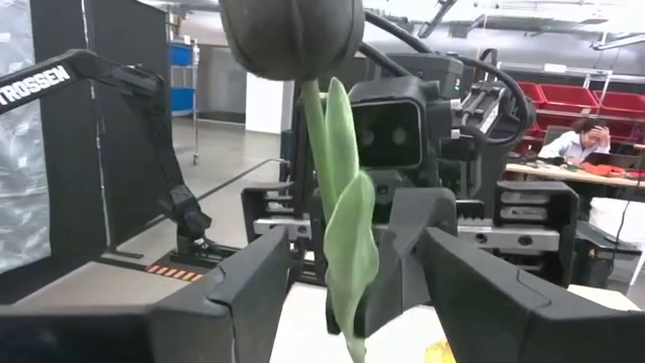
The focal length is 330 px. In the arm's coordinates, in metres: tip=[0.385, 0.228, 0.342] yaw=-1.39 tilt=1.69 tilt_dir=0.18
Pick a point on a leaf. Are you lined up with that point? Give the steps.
Leaf: at (350, 250)
Spot straight below the gripper: (355, 238)
Error right in the picture: about -0.003 m
Error up in the picture: about -0.011 m
Picture right, in the arm's axes = (cos(yaw), sin(yaw)) = (cos(-1.39), sin(-1.39)) = (0.180, -0.984)
Picture up, in the arm's axes = (-sin(yaw), cos(yaw)) = (0.984, 0.180)
Move = error right * picture right + error up * picture up = -0.003 * (0.180, -0.984) + (-0.011) * (0.984, 0.180) = (-0.011, 0.001) m
New position = tip + move = (0.385, 0.228) + (-0.011, 0.001) = (0.374, 0.229) m
Distance to move = sqrt((-0.011)^2 + 0.001^2) = 0.011 m
Lined up (within 0.02 m)? 0.011 < 0.02, so yes
